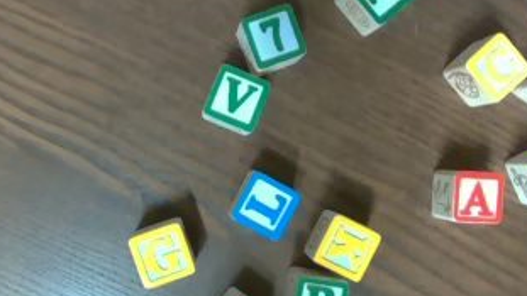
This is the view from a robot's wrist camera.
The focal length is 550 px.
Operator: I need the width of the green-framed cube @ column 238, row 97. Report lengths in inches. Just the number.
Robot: 1.2
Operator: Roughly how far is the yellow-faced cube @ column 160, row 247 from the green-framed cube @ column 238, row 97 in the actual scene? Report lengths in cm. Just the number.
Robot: 9.3
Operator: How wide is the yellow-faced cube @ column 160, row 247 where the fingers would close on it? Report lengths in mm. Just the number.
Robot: 31
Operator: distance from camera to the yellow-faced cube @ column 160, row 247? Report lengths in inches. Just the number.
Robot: 12.0
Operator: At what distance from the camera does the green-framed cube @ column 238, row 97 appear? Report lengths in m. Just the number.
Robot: 0.304
